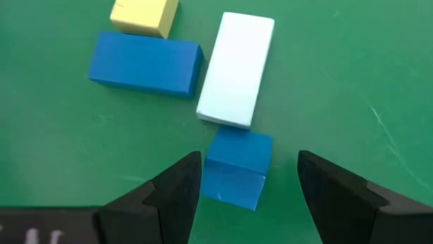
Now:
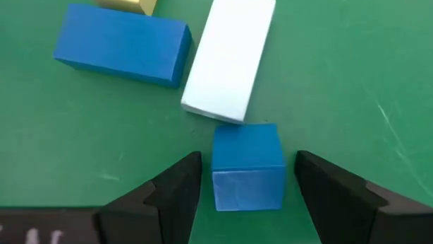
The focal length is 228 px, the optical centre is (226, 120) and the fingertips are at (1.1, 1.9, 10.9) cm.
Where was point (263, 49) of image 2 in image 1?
[265, 63]
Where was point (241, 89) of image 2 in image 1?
[246, 99]
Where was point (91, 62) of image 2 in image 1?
[118, 80]
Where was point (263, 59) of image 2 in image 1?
[265, 71]
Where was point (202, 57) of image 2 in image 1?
[213, 73]
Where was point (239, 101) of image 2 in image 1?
[245, 110]
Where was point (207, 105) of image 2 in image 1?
[219, 113]
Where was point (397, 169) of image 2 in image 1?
[390, 163]
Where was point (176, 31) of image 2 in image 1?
[190, 51]
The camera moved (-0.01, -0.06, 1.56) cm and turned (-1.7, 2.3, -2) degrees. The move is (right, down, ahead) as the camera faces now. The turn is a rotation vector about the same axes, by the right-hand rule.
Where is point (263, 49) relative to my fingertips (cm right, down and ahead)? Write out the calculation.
In image 1: (265, 63)
Lens distortion: small
Corrected for the turn = (265, 63) rotated by (1.7, -2.3, 2) degrees = (258, 57)
Shift in y = 57 - 49 = 8 px, too small to triangulate
Depth by eye ~ 11.3 cm
Right of the camera = (x - centre x) * depth / focal length = (263 - 226) * 11.3 / 228 = 1.8 cm
Down from the camera = (y - centre y) * depth / focal length = (49 - 120) * 11.3 / 228 = -3.5 cm
Offset = (right, down, depth) - fingertips = (1.8, -3.5, 11.3) - (1.1, 1.9, 10.9) = (0.7, -5.4, 0.4) cm
Between the fingers? no
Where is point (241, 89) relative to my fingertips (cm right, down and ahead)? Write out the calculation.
In image 1: (246, 99)
Lens distortion: small
Corrected for the turn = (246, 99) rotated by (1.7, -2.3, 2) degrees = (238, 93)
Shift in y = 93 - 89 = 4 px, too small to triangulate
Depth by eye ~ 9.7 cm
Right of the camera = (x - centre x) * depth / focal length = (241 - 226) * 9.7 / 228 = 0.6 cm
Down from the camera = (y - centre y) * depth / focal length = (89 - 120) * 9.7 / 228 = -1.3 cm
Offset = (right, down, depth) - fingertips = (0.6, -1.3, 9.7) - (1.1, 1.9, 10.9) = (-0.5, -3.2, -1.2) cm
Between the fingers? no
